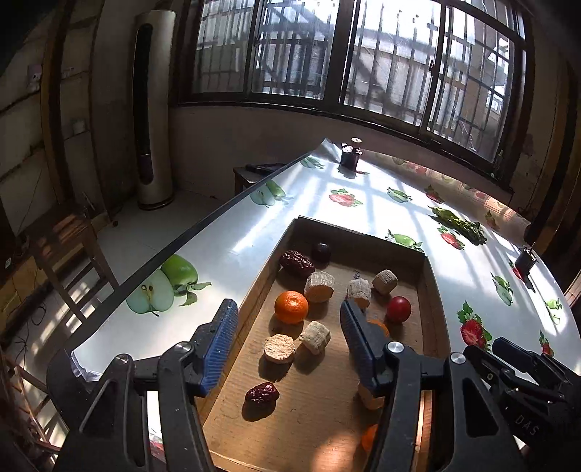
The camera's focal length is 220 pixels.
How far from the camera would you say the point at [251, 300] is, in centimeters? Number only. 20
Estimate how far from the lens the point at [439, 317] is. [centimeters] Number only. 20
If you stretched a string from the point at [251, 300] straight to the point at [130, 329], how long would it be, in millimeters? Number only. 129
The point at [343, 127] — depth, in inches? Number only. 46
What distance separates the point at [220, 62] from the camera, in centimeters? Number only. 129
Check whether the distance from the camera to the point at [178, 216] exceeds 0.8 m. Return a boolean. True
